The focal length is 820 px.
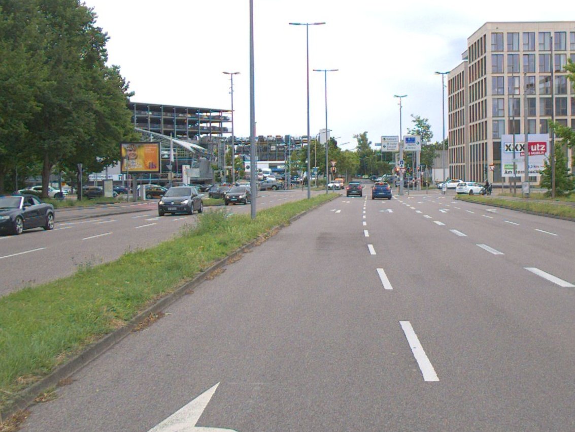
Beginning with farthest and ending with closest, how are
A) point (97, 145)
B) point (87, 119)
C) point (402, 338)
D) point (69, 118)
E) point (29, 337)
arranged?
point (97, 145) > point (87, 119) > point (69, 118) > point (402, 338) > point (29, 337)

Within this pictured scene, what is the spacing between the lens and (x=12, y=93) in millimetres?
50684

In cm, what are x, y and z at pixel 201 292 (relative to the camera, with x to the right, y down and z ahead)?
(-118, 100, 1152)

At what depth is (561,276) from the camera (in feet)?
43.9

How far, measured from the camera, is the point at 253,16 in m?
28.7

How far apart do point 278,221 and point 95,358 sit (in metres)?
21.1

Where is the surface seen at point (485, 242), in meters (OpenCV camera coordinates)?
(5.14, 0.66, 21.00)

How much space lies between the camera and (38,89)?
52.9 metres

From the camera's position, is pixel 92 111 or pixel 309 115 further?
pixel 92 111

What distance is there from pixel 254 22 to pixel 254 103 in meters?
2.70

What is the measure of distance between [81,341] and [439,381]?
304cm

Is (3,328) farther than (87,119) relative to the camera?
No

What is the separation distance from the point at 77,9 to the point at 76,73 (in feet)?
31.5

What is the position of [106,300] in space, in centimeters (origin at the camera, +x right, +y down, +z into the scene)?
(-181, 80, 844)

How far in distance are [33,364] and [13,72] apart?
49.2 m

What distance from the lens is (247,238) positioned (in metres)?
19.9

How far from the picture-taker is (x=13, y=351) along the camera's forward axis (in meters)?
6.10

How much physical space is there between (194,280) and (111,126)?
67003mm

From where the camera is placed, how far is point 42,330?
728cm

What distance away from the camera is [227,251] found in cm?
1647

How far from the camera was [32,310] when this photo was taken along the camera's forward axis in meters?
8.23

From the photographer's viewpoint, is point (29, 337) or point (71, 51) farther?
point (71, 51)

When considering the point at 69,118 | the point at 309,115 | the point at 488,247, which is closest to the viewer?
the point at 488,247
